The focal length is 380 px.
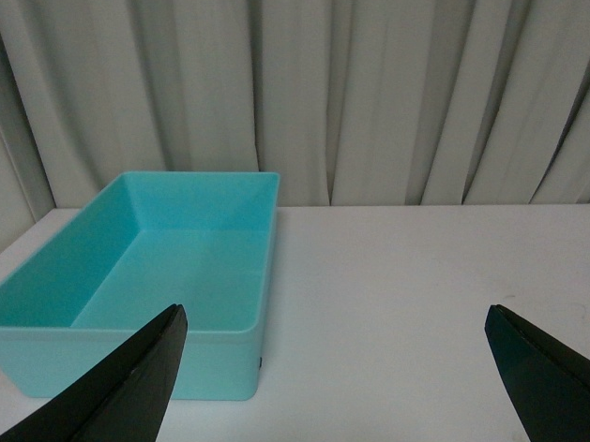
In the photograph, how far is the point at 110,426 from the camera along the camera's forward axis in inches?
2.63

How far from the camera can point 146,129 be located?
563mm

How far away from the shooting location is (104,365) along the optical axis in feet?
0.24

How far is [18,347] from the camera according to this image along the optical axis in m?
0.31

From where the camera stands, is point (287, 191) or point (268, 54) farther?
point (287, 191)

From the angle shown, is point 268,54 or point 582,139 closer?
point 268,54

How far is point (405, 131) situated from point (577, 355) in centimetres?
54.5

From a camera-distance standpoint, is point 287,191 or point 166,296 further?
point 287,191

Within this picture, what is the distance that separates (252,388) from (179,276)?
216 millimetres

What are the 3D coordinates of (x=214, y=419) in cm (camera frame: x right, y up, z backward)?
(-7.3, -18.0, -33.6)

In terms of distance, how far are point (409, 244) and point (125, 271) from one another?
1.400ft

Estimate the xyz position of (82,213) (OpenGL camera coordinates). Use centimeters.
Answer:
(-26.5, 1.0, -46.4)

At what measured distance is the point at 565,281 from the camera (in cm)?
50.8

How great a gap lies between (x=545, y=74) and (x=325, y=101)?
1.062ft

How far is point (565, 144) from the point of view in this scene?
0.61 m

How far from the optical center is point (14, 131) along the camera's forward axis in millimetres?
559

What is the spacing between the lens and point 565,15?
50.3cm

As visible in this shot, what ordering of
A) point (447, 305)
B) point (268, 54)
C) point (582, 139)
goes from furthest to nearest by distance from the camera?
point (582, 139) → point (268, 54) → point (447, 305)

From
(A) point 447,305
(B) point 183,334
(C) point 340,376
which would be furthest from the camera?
(A) point 447,305

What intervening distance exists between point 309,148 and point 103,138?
12.75 inches

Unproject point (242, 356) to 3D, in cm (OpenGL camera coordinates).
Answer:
(-4.4, -11.4, -31.1)

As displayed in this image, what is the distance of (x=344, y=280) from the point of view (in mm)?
506

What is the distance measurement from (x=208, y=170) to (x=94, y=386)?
0.56m
